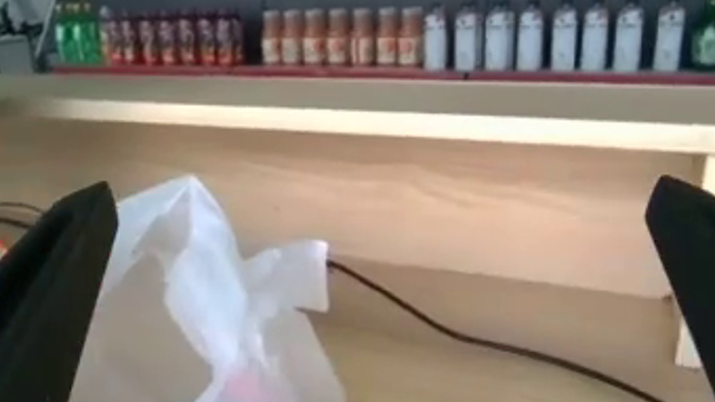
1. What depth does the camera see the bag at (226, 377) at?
0.360 meters
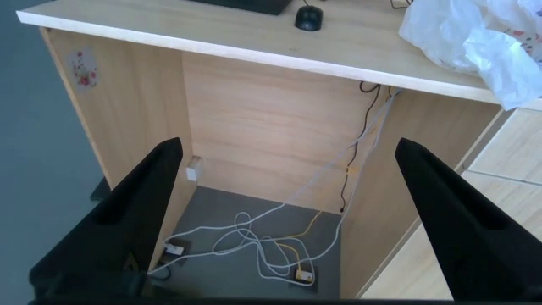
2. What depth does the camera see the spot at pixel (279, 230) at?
1.160 meters
